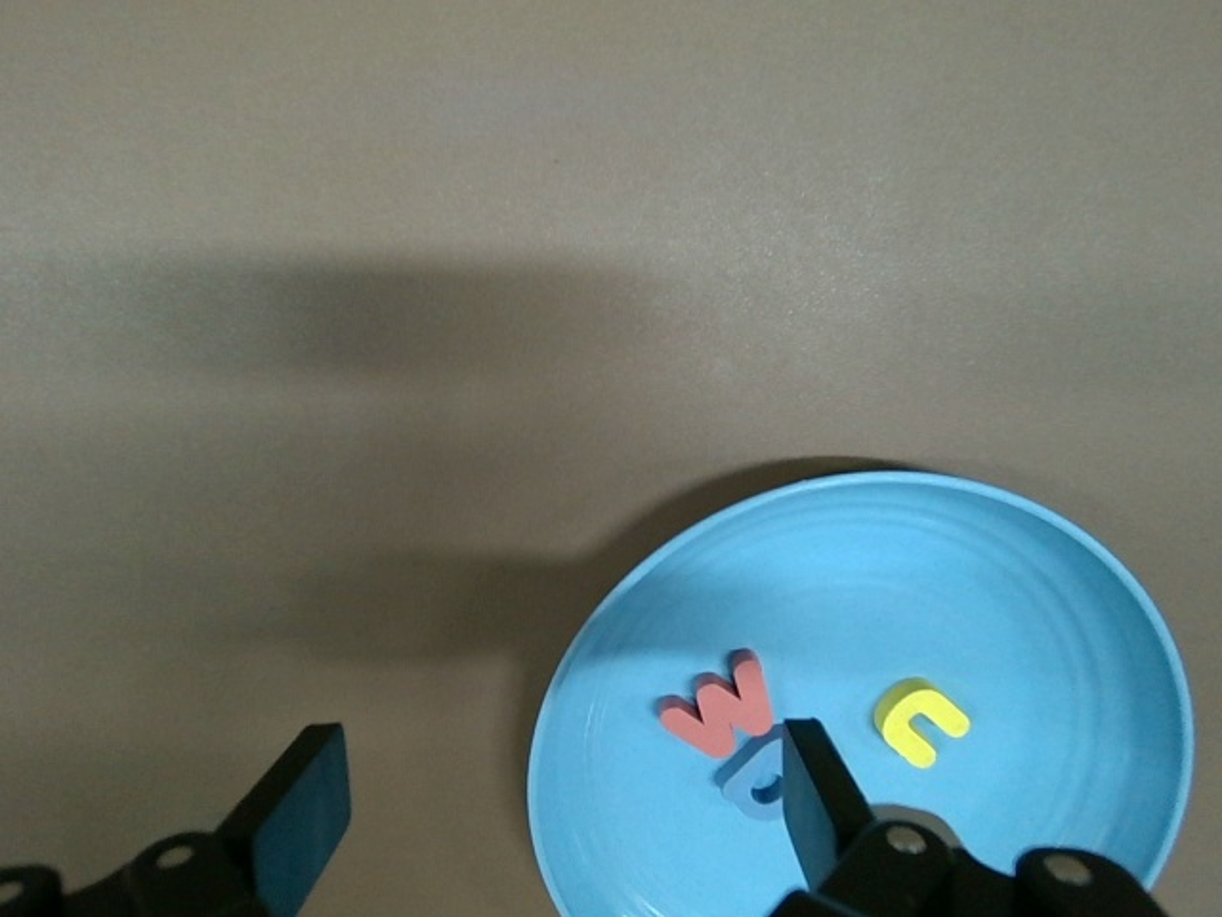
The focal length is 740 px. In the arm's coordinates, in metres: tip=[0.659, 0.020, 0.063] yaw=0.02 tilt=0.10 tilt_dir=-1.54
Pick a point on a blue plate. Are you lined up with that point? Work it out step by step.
Blue plate: at (1070, 595)
Spot straight below the gripper: (574, 645)
Offset right in the image ≈ 0.145 m
Offset up in the image ≈ 0.007 m
Image right, in the arm's axes = (cos(yaw), sin(yaw)) = (cos(0.02), sin(0.02)) = (1.000, 0.020)
Image up, in the arm's axes = (-sin(yaw), cos(yaw)) = (-0.020, 1.000)
Move = offset right · image right + offset up · image up = 0.145 · (1.000, 0.020) + 0.007 · (-0.020, 1.000) = (0.145, 0.010) m
Goal = tip + move = (0.659, 0.020) + (0.145, 0.010) = (0.804, 0.030) m
Length of the move = √(0.145² + 0.010²) = 0.145 m
Lined up (within 0.02 m)? 0.145 ≥ 0.02, so no
